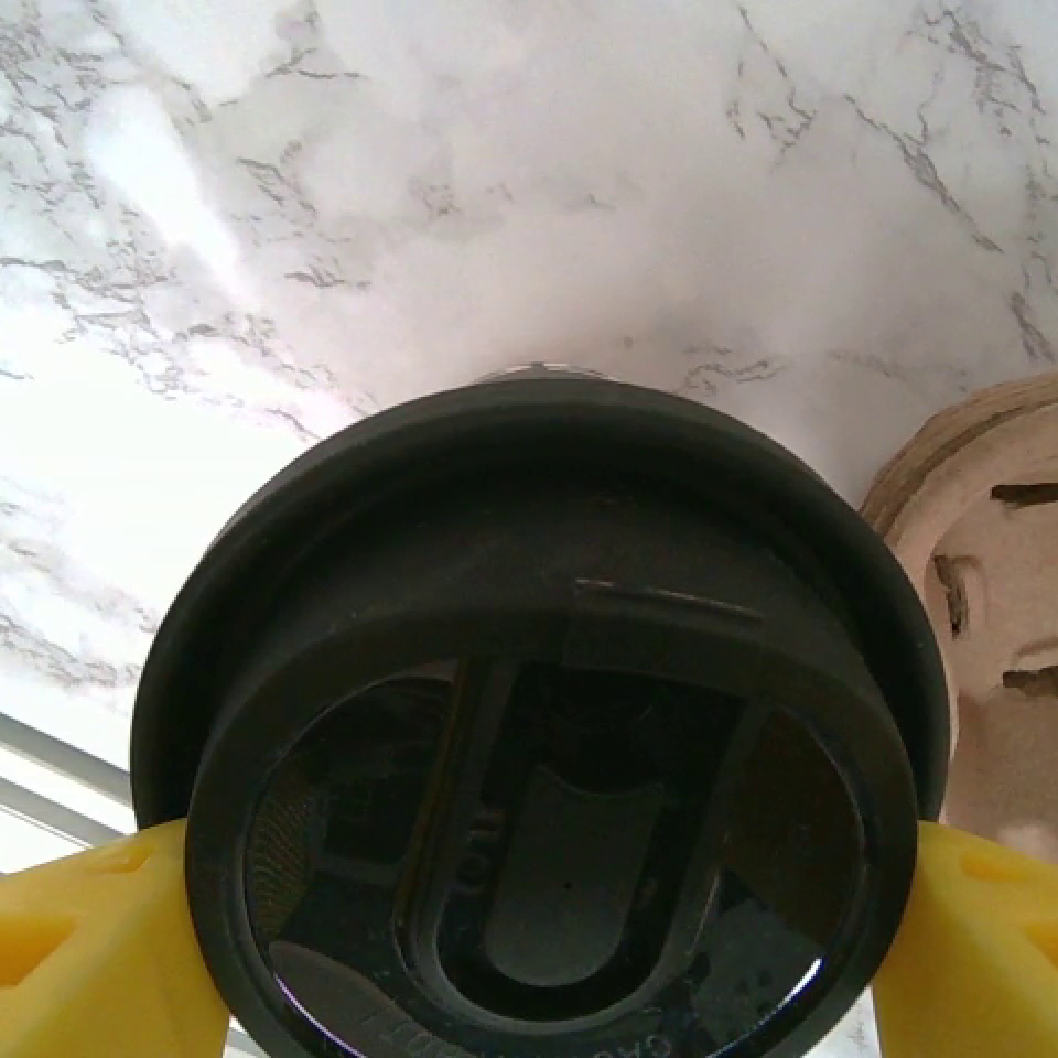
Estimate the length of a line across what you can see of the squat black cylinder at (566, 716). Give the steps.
Physical size ≈ 8.4 cm
Edges: (135, 716), (944, 716)
Apparent size = 944 - 135 = 809 px
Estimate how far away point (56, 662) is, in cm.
21.4
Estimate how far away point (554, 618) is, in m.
0.07
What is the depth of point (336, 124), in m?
0.17
